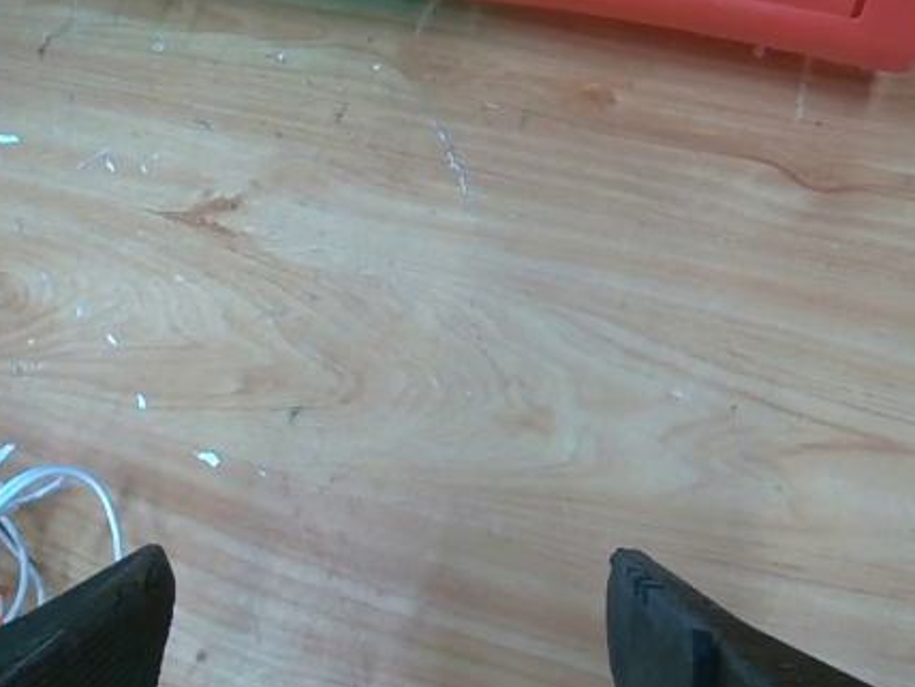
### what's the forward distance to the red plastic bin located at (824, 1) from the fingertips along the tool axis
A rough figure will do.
About 126 millimetres along the axis.

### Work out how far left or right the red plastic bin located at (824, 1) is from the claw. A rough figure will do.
My estimate is 93 millimetres right.

